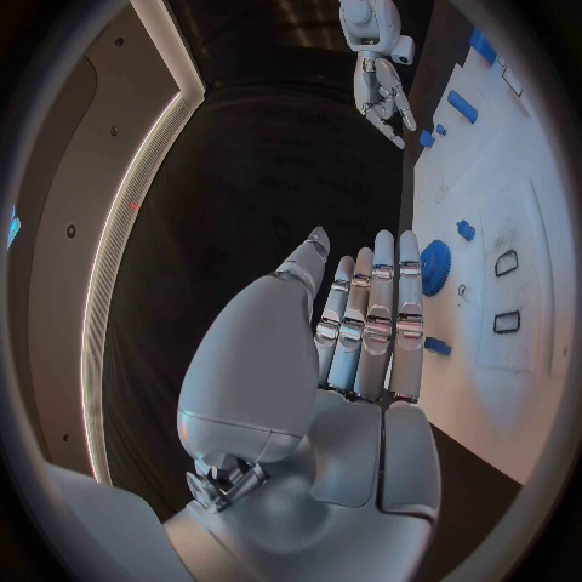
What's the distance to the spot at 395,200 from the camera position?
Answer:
The distance from the camera to the spot at 395,200 is 59.7 cm.
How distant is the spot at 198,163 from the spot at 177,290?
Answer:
The vector from the spot at 177,290 to the spot at 198,163 has a length of 62.7 cm.
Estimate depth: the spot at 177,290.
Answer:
The camera is separated from the spot at 177,290 by 65.9 cm.
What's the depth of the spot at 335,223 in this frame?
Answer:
The camera sees the spot at 335,223 at a depth of 57.7 cm.
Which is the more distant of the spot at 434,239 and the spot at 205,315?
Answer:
Between the spot at 434,239 and the spot at 205,315, the greater distance from the camera belongs to the spot at 205,315.
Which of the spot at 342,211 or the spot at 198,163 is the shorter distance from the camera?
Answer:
Of the spot at 342,211 and the spot at 198,163, the one in front from the camera's view is the spot at 342,211.
